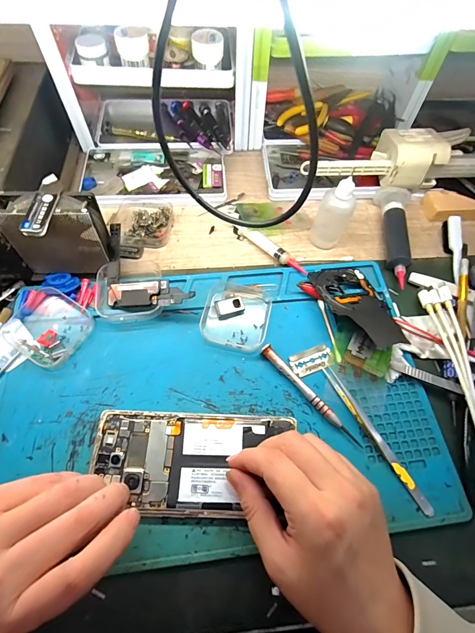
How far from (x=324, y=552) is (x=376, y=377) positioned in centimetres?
16.4

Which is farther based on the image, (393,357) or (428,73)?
(428,73)

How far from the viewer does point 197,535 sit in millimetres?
245

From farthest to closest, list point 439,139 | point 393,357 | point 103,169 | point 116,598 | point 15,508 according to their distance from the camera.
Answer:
point 103,169, point 439,139, point 393,357, point 116,598, point 15,508

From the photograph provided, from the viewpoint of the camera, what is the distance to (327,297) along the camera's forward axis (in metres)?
0.325

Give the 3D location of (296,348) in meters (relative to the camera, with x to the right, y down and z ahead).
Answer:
(0.057, 0.031, 0.318)

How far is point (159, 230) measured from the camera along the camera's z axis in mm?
384

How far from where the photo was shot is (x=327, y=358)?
31.3cm

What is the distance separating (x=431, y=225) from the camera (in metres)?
0.408

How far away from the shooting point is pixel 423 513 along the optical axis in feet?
0.837

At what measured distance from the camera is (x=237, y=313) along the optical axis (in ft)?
1.079

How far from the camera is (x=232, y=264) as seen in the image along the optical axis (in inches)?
14.48

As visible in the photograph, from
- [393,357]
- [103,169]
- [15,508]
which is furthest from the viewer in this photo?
[103,169]

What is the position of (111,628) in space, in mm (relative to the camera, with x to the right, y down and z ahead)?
(-85, 211, 223)

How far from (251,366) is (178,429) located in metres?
0.086

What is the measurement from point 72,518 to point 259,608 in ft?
0.468

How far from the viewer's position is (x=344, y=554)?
18.4 centimetres

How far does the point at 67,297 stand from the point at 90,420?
0.399 feet

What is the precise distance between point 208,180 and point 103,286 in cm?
19.5

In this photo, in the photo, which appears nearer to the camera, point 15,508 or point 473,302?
point 15,508

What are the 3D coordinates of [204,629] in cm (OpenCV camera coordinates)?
(-2.2, 21.0, 22.2)

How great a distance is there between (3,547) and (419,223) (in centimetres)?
48.4
